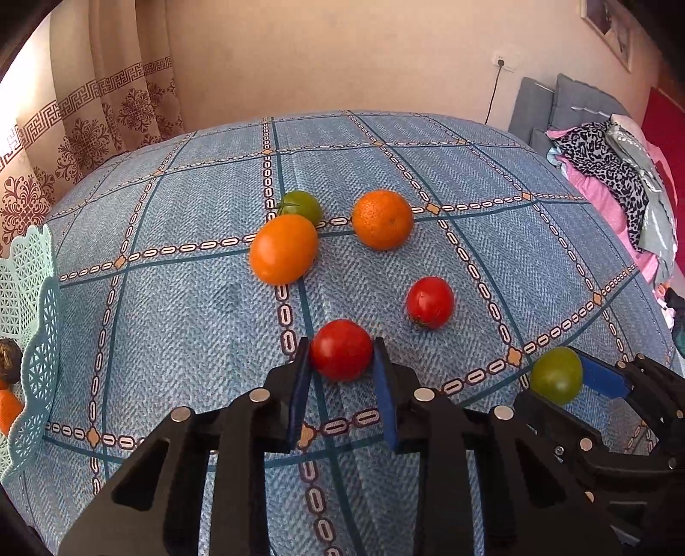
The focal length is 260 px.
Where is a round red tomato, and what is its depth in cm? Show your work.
Pixel: (341, 350)
Edges: (324, 375), (358, 325)
Size in the image = √((358 − 324)² + (375 − 325)²) = 60 px
Real size ≈ 2.6 cm
Distance = focal length × real size ÷ size in the image = 260 × 2.6 ÷ 60 = 11.3 cm
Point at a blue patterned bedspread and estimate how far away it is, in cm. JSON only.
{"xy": [170, 321], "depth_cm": 13.0}
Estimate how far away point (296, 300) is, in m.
0.15
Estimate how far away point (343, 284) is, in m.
0.15
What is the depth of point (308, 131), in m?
0.30
